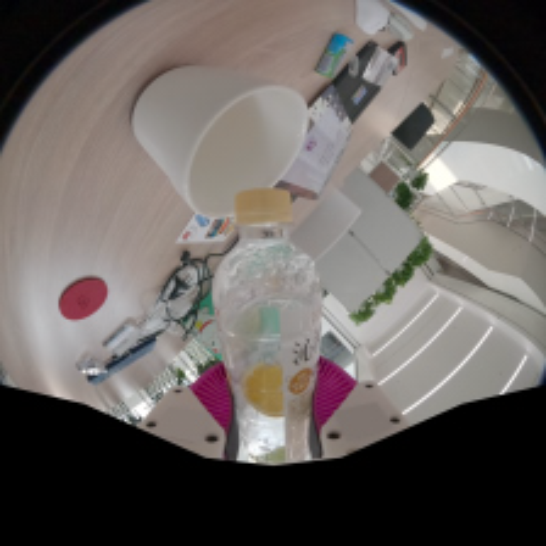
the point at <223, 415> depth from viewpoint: 8.2cm.
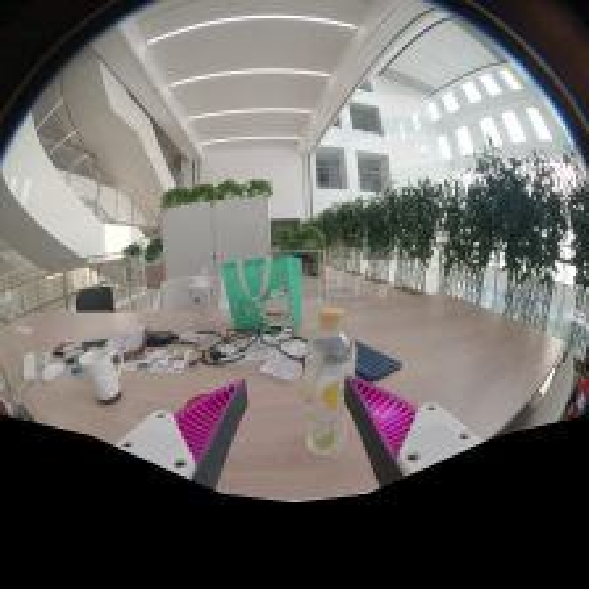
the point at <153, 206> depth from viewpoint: 574.9cm.
